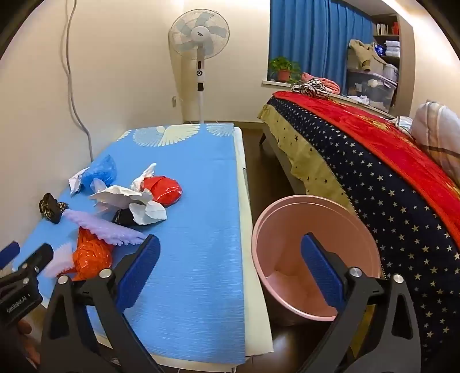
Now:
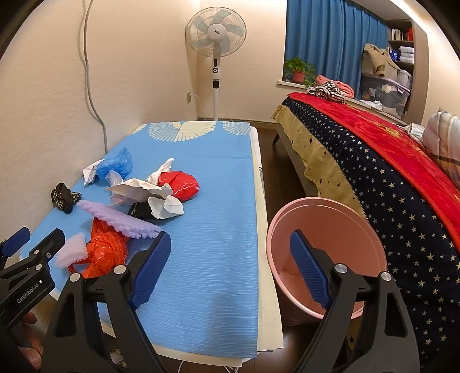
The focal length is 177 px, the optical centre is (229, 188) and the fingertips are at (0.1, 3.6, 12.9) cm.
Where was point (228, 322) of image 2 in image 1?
[215, 327]
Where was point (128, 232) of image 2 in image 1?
[110, 240]
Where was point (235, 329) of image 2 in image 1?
[222, 334]
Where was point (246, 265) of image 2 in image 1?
[230, 268]
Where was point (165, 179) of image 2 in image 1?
[148, 184]
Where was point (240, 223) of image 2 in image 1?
[223, 226]
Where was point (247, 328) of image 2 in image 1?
[234, 333]
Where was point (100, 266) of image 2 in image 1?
[84, 275]
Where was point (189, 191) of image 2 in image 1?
[172, 195]
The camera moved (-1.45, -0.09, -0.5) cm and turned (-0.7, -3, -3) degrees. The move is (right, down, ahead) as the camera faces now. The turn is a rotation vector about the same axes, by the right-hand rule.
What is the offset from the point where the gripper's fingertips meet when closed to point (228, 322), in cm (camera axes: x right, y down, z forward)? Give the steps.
Match in image 1: (215, 327)
Lens distortion: too large to triangulate
Estimated depth ≈ 14.6 cm
Right of the camera ≈ -0.1 cm
Down from the camera ≈ 14.0 cm
Offset = (right, down, depth) - fingertips = (-0.1, 14.0, 14.6) - (0.1, 3.6, 12.9) = (-0.2, 10.4, 1.7) cm
Between the fingers? no
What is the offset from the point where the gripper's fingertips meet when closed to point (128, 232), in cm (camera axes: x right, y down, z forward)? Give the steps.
Match in image 1: (110, 240)
Lens distortion: too large to triangulate
Estimated depth ≈ 18.6 cm
Right of the camera ≈ -12.3 cm
Down from the camera ≈ 5.3 cm
Offset = (right, down, depth) - fingertips = (-12.3, 5.3, 18.6) - (0.1, 3.6, 12.9) = (-12.4, 1.7, 5.7) cm
Between the fingers? no
